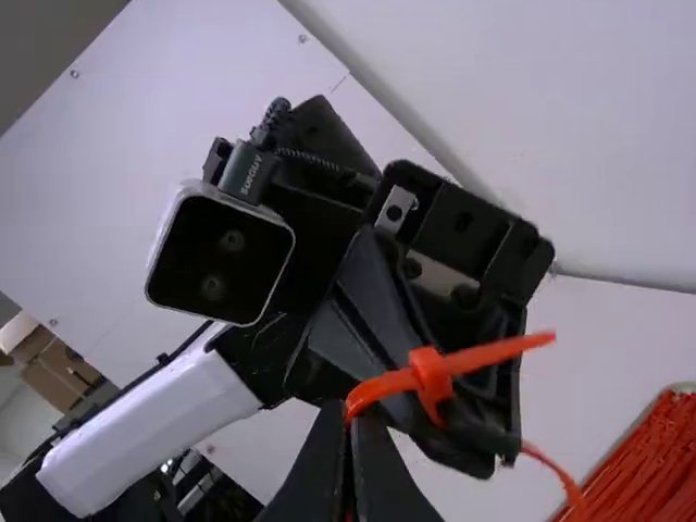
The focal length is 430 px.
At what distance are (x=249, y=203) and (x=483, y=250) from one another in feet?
0.28

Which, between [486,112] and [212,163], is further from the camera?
[486,112]

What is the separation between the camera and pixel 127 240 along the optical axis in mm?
828

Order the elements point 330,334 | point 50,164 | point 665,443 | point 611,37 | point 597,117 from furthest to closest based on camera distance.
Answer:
point 50,164 > point 597,117 > point 665,443 > point 611,37 > point 330,334

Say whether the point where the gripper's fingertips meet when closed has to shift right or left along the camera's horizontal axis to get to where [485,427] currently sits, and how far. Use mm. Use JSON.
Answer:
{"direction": "right", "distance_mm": 27}

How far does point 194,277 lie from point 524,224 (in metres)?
0.12

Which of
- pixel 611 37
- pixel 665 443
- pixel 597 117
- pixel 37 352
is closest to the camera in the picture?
pixel 611 37

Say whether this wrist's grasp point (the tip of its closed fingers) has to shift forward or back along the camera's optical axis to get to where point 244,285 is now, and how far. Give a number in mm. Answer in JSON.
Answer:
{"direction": "forward", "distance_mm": 54}

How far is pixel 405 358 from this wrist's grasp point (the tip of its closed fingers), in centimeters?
2.0

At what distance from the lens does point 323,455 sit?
68 mm

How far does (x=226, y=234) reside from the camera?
0.14m

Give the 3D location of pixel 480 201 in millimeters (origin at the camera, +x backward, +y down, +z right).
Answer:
(-154, -23, 47)

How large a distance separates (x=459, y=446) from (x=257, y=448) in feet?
2.90

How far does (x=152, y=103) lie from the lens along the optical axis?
2.684 feet

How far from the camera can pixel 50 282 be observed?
81.8 centimetres

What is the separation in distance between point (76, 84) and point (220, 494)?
5.328 feet

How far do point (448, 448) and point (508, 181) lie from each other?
78.3cm

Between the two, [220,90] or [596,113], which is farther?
[220,90]

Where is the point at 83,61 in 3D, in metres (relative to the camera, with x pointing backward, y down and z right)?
(-0.801, -0.388, -0.505)

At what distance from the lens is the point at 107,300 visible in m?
0.83

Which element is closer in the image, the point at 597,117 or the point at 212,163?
the point at 212,163

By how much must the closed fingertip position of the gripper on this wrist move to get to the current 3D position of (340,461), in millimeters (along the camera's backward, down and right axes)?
(27, -4, -2)

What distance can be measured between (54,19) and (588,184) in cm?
126.2

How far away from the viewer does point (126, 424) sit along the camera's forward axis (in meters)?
0.29

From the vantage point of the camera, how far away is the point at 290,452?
0.88 metres

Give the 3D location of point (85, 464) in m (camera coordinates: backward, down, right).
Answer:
(-0.295, 0.139, -0.185)

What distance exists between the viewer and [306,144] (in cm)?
21.8
